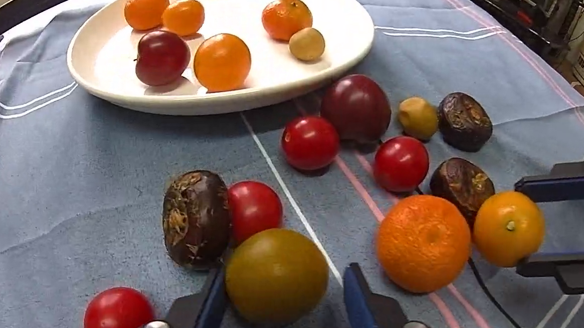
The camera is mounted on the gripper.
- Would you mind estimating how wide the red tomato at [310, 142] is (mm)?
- 30 mm.
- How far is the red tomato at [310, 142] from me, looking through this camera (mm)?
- 153 mm.
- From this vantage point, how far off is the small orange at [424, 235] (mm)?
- 117 mm.
